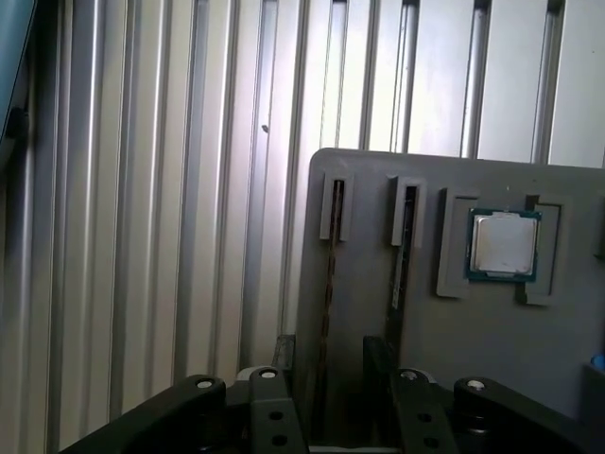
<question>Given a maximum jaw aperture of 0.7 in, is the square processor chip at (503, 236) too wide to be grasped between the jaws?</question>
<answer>Yes.</answer>
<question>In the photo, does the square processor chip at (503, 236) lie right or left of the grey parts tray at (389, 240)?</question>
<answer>right</answer>
